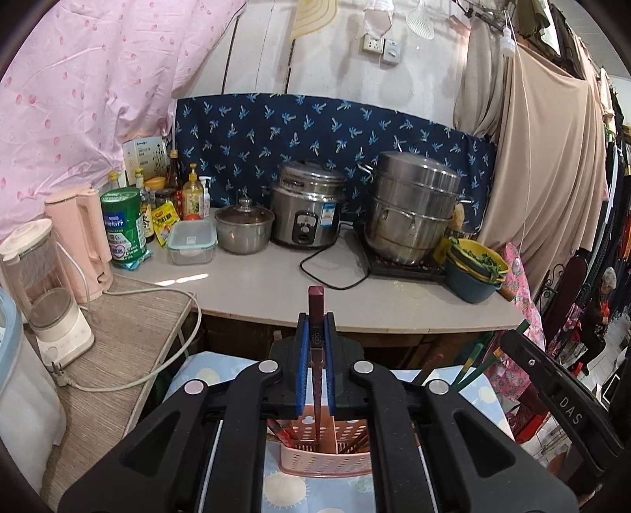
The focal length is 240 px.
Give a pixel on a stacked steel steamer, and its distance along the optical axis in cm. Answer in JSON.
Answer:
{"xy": [414, 205], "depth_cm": 62.4}

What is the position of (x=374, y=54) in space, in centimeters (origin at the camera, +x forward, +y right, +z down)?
(77.5, 25.7, -89.2)

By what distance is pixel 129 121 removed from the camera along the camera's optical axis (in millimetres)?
545

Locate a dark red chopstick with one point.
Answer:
[316, 312]

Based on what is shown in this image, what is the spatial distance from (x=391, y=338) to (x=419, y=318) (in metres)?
0.172

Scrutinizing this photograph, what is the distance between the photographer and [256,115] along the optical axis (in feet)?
2.669

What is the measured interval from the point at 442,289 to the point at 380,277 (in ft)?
0.732

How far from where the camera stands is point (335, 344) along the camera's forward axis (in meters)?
0.094

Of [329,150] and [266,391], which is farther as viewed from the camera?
[329,150]

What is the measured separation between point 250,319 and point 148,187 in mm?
635

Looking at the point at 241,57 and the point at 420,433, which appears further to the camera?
the point at 241,57

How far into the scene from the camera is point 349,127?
84.3cm

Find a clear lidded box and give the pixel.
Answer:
(192,241)

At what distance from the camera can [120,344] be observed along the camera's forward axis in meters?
0.309

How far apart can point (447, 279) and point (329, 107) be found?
2.492ft

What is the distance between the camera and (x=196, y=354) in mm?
421

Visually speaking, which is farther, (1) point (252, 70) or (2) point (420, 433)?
(1) point (252, 70)

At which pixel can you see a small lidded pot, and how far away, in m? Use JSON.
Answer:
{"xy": [245, 227], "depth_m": 0.672}

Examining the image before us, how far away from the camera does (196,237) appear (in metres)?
0.624

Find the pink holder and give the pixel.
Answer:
(327, 454)

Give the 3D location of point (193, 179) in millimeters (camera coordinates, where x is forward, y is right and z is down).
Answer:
(756, -441, -273)

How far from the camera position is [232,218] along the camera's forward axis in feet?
2.213

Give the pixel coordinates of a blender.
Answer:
(47,288)
